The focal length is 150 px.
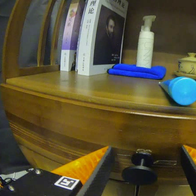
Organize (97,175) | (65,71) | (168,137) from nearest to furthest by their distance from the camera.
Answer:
(97,175) < (168,137) < (65,71)

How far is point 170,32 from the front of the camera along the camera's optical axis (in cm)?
39.7

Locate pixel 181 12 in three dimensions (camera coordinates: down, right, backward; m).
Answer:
(-0.344, 0.261, -0.354)

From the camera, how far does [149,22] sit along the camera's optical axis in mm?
335

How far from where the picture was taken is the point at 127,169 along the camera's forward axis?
0.12m

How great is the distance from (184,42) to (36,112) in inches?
18.83

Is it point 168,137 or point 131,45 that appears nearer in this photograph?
point 168,137

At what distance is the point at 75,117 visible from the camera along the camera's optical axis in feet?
0.56

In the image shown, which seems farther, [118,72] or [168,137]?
[118,72]

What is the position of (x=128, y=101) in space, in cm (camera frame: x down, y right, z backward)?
(0.5, 3.2, -15.2)

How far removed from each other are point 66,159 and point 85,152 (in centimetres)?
4.8

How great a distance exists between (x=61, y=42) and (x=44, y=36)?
0.07 meters

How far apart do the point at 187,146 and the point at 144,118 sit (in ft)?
0.20

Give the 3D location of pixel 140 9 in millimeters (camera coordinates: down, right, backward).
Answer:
(-362, 122, -411)

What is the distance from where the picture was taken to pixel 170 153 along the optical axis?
0.14m

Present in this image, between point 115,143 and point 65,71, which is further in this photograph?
point 65,71

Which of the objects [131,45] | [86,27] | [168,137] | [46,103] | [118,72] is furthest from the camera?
[131,45]

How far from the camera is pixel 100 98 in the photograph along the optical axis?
0.16 metres

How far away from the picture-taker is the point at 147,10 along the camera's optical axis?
1.322 feet

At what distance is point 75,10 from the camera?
32.8 cm

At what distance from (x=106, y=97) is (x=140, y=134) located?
60 millimetres

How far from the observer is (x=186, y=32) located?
0.37 metres

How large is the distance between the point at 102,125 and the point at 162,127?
0.211 feet
